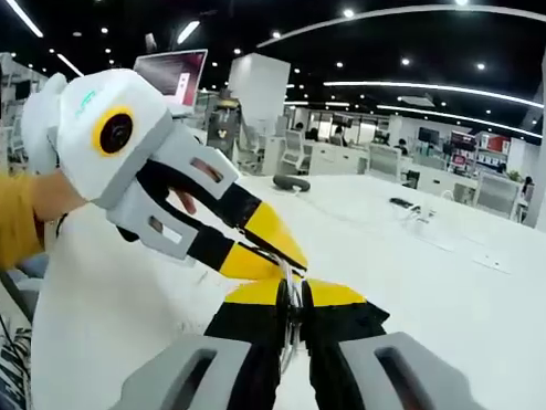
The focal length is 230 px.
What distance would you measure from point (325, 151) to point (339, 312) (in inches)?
124.22

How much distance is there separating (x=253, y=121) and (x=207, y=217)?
450.1 centimetres

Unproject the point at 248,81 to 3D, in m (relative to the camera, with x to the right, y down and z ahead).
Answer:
(-0.566, -2.554, 4.362)

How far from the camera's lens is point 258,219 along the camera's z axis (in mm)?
146

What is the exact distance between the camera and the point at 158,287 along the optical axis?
20.5 cm

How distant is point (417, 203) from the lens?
68.5 cm

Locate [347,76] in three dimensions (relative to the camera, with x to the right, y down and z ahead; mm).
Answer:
(1686, -2937, 4587)

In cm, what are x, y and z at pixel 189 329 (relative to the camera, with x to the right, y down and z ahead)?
(-7.0, 10.4, 16.4)

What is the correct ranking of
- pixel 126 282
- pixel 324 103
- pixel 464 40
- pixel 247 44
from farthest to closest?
pixel 324 103, pixel 247 44, pixel 464 40, pixel 126 282

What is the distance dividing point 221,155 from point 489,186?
2.135m

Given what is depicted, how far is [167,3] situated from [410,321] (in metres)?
1.072

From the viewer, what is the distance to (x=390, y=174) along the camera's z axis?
219.1 centimetres

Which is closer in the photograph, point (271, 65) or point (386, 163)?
point (386, 163)

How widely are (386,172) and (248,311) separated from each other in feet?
8.215

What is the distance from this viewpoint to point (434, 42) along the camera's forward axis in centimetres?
225.3

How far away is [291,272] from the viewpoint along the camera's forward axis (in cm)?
14.1

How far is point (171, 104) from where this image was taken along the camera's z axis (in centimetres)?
71.7

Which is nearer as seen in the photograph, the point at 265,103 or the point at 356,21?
the point at 356,21

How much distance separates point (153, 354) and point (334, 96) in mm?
5588

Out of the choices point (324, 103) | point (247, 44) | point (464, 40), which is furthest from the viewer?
point (324, 103)

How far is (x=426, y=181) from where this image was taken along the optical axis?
6.596 ft

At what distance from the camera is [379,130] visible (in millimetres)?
4703

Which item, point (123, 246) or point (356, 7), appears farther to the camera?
point (356, 7)
